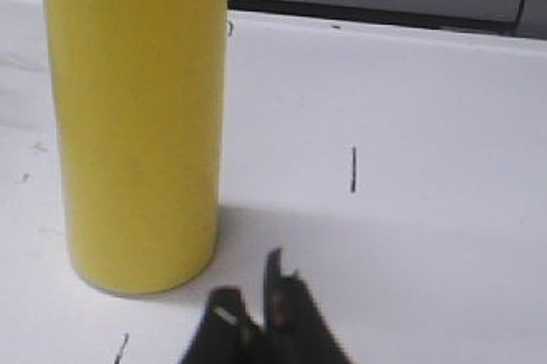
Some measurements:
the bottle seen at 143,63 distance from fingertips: 16cm
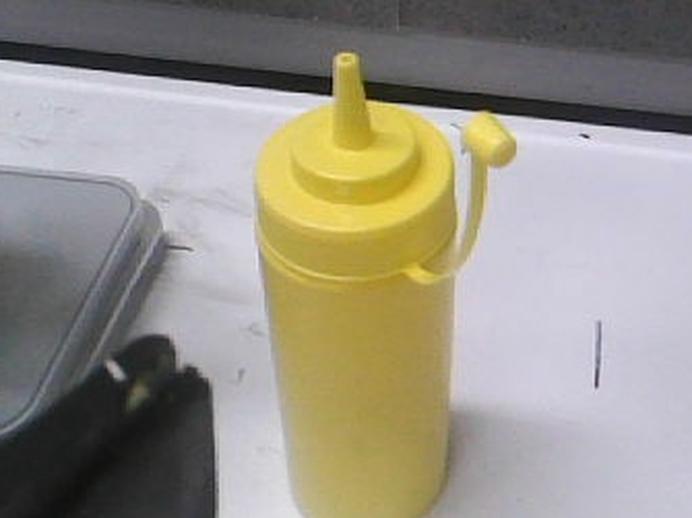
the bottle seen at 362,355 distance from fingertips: 21cm
